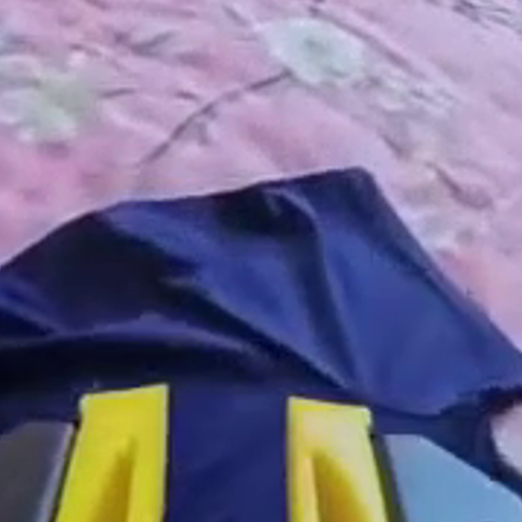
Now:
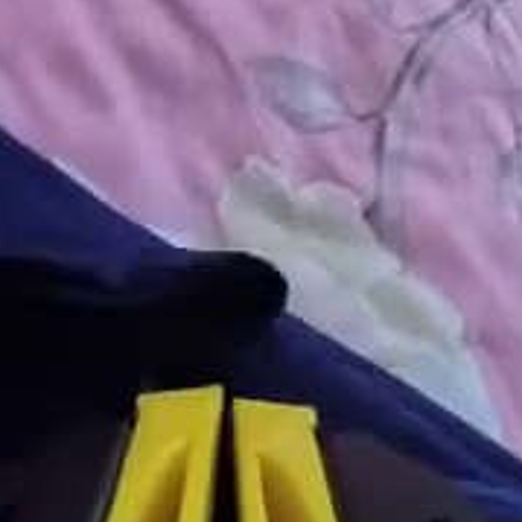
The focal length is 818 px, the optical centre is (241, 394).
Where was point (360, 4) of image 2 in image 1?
[95, 163]
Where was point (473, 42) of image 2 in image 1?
[192, 154]
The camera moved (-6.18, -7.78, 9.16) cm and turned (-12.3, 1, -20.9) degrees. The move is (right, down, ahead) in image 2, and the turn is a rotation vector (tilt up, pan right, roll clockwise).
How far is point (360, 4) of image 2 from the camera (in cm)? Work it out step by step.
Match in image 1: (95, 163)
Lens distortion: too large to triangulate
Depth ≈ 27.6 cm
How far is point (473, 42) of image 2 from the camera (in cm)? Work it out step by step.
Match in image 1: (192, 154)
Lens distortion: too large to triangulate
Depth ≈ 30.6 cm
